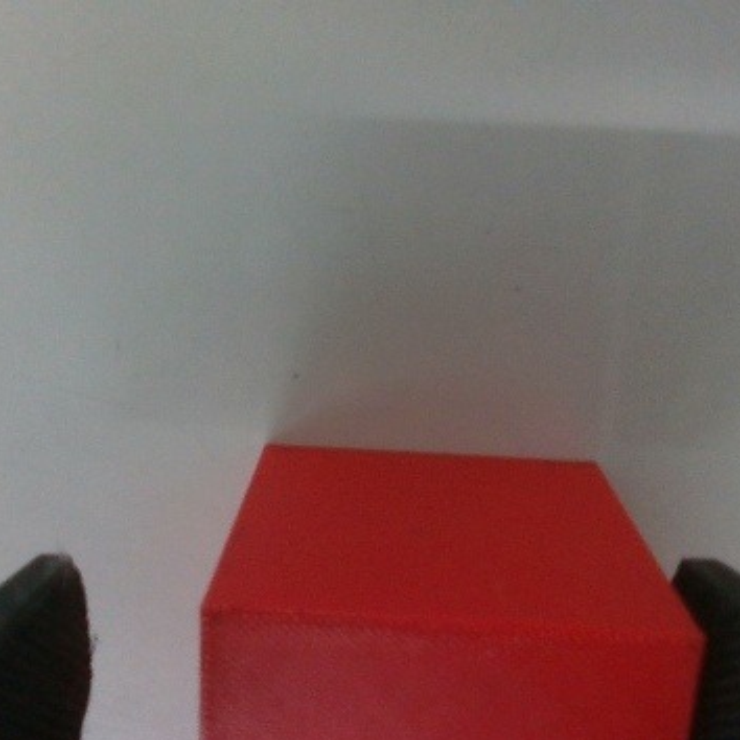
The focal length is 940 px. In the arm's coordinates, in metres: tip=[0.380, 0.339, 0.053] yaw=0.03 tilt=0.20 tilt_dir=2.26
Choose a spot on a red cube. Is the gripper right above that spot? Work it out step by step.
Red cube: at (446, 596)
Going straight down, the gripper lands at: (373, 627)
Offset right in the picture ≈ 0.008 m
Offset up in the picture ≈ 0.011 m
Picture right, in the arm's axes = (cos(yaw), sin(yaw)) = (cos(0.03), sin(0.03)) = (1.000, 0.030)
Picture up, in the arm's axes = (-sin(yaw), cos(yaw)) = (-0.030, 1.000)
Move = offset right × picture right + offset up × picture up = 0.008 × (1.000, 0.030) + 0.011 × (-0.030, 1.000) = (0.008, 0.011) m
Goal = tip + move = (0.380, 0.339) + (0.008, 0.011) = (0.388, 0.350) m
Length of the move = √(0.008² + 0.011²) = 0.014 m
Lined up (within 0.02 m)? 0.014 < 0.02, so yes
